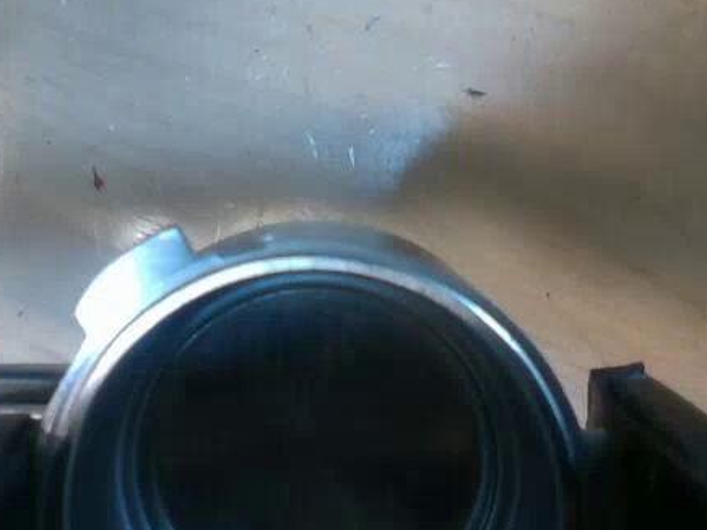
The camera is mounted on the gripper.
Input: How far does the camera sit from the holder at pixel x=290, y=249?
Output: 10.6 centimetres.
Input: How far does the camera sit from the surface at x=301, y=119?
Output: 24.7 centimetres.
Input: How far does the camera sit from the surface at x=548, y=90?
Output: 23.4 centimetres.
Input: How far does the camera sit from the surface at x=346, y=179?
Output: 24.8 centimetres.
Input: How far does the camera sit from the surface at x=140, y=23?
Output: 25.2 centimetres.
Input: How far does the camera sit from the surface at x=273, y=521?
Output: 12.2 centimetres.
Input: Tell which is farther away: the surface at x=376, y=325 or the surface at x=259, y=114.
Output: The surface at x=259, y=114.
